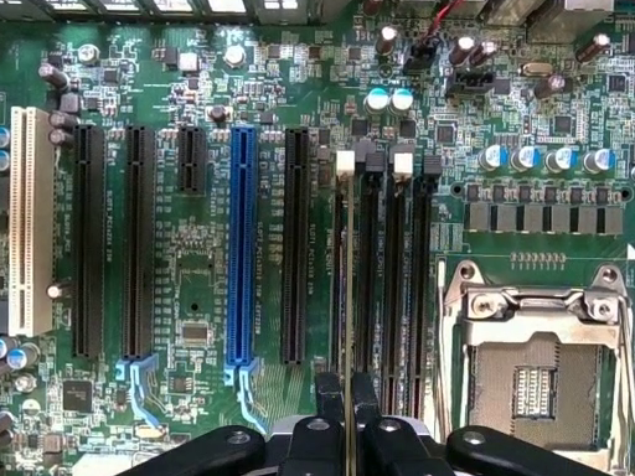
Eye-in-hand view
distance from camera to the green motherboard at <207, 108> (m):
0.192
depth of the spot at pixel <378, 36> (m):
0.186
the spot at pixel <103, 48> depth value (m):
0.192
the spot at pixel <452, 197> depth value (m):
0.193
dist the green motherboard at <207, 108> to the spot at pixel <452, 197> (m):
0.102
